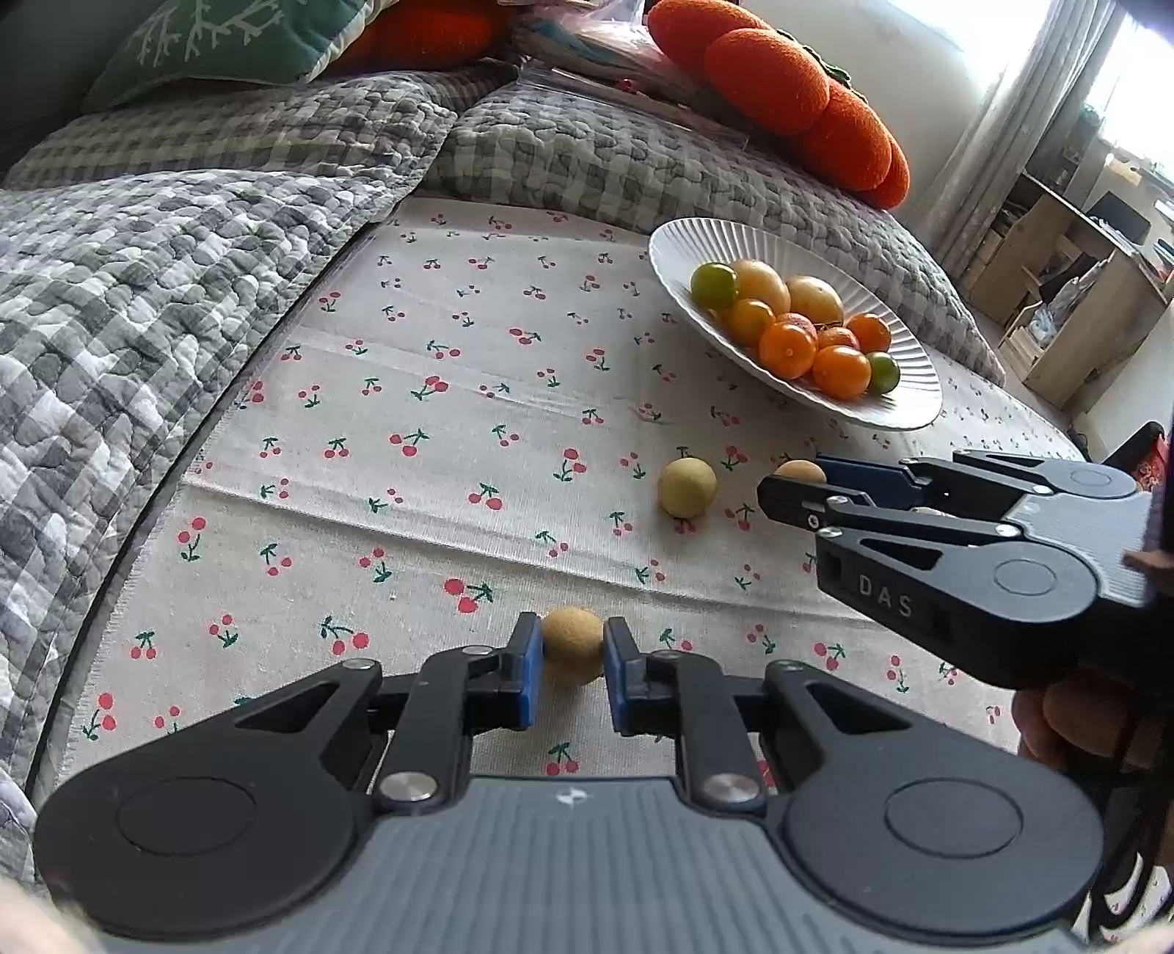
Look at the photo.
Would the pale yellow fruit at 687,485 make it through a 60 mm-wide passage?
Yes
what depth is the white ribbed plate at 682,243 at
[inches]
12.8 in
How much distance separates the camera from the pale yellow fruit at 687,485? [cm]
22.4 cm
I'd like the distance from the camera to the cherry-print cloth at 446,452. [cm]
22.9 cm
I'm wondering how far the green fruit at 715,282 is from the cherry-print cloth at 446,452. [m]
0.178 m
